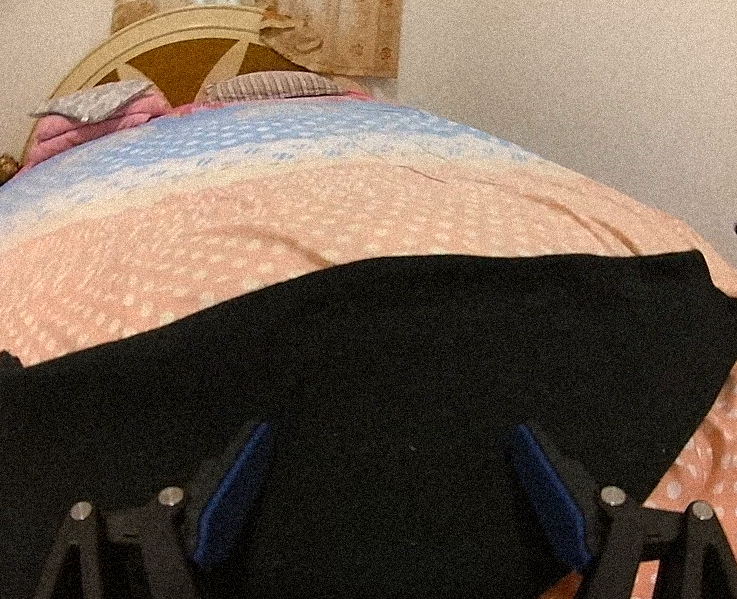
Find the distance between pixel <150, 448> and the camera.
9.9 centimeters
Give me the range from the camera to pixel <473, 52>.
152.8 centimeters
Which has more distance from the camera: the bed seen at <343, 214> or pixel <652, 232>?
Pixel <652, 232>
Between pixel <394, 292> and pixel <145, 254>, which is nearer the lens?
Pixel <394, 292>
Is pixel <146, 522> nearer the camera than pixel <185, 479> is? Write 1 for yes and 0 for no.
1
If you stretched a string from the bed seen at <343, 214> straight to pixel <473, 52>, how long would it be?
191.4 centimeters
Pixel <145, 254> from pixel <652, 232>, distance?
52.2 centimeters
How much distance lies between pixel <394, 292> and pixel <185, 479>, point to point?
11.4 centimeters
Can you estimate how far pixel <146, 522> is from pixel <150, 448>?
5.6 centimeters
